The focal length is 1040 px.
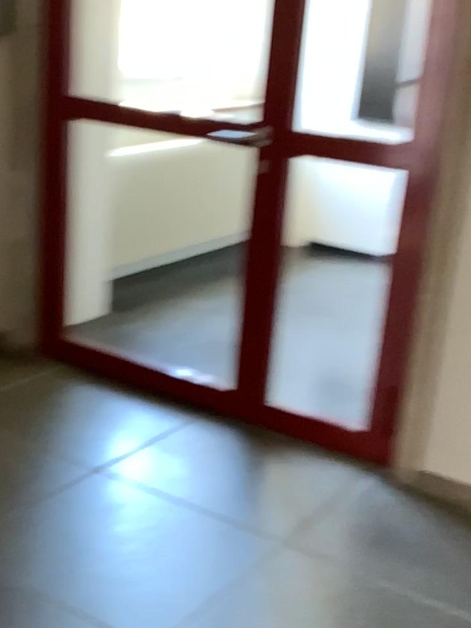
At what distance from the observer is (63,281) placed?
4.58m

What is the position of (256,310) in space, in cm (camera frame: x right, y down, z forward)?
(7, -1, 371)

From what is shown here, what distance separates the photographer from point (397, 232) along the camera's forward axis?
3.34m

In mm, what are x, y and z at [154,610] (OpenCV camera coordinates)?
(-207, 768, 2649)

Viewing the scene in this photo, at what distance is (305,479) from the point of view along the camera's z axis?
3.46 meters

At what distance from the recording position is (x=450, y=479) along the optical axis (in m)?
3.44

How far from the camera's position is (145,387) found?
409 cm

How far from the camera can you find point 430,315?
11.1 ft

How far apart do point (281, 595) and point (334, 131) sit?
1552 millimetres

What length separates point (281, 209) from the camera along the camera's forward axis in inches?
143

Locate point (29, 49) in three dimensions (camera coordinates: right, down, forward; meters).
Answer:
(-0.82, -1.05, 4.13)

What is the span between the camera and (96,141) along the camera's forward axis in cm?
445

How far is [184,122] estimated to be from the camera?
3821 millimetres
